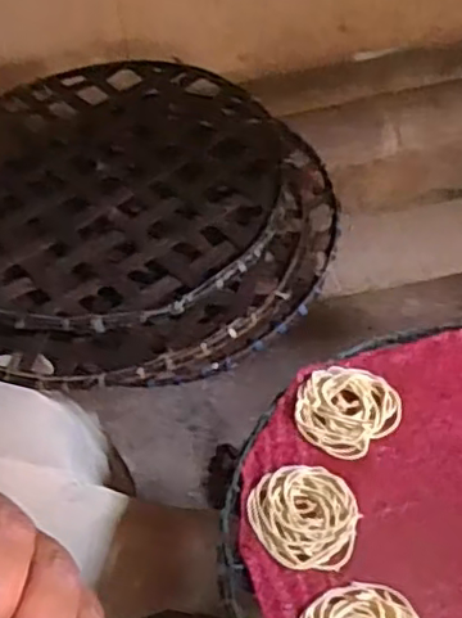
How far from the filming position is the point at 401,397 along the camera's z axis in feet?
1.896

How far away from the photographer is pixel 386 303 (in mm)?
1150

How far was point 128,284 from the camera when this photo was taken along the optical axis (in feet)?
2.220

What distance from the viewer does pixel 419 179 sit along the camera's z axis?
122.2cm

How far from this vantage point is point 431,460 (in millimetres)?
541

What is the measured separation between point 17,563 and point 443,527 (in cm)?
36.5

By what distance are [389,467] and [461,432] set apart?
0.061m

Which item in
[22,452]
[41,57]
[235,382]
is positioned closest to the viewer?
[22,452]

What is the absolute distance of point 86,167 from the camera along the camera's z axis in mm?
787

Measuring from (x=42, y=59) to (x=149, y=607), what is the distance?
695 mm

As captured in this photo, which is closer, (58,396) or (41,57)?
(58,396)

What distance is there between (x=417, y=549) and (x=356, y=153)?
462 mm

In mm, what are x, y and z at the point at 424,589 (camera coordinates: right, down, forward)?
(118, 170, 476)

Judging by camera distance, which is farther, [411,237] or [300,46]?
[300,46]

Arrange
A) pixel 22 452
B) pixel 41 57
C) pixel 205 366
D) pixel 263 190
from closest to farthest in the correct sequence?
pixel 22 452, pixel 205 366, pixel 263 190, pixel 41 57

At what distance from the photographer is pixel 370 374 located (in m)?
0.585

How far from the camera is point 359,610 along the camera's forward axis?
0.458 meters

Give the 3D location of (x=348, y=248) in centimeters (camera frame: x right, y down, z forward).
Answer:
(11.0, -5.6, 74.6)

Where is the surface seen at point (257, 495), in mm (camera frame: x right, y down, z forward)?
(17, 124, 521)

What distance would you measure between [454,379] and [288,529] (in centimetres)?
17.9

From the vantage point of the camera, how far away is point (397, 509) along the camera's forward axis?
0.514m

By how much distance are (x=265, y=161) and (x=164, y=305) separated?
0.179 metres

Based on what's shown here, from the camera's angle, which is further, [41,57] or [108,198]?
[41,57]
